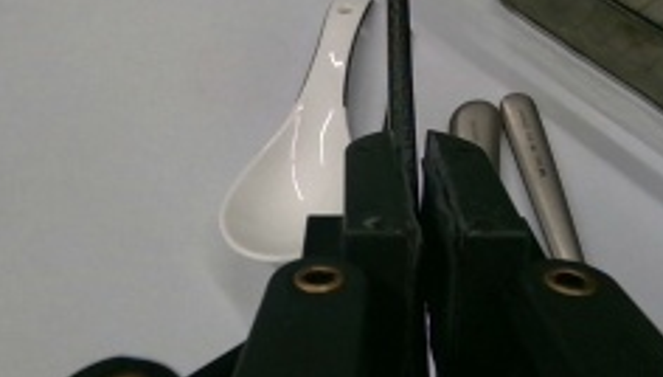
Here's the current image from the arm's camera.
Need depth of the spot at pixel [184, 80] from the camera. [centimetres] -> 24.7 centimetres.
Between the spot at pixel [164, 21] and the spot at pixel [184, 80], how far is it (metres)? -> 0.040 metres.
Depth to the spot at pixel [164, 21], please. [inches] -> 10.6 inches.
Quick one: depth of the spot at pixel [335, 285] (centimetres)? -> 6.8 centimetres.
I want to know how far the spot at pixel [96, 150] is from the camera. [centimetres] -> 23.4 centimetres.
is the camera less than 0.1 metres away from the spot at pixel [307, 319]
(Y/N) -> Y.
